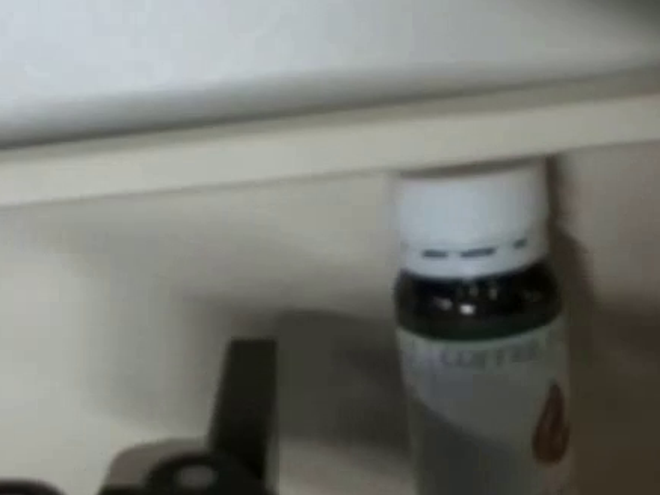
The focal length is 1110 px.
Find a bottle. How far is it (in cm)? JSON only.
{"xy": [479, 301], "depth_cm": 14.8}
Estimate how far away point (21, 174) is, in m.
0.146
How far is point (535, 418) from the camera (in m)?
0.153
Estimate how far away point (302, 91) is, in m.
0.163
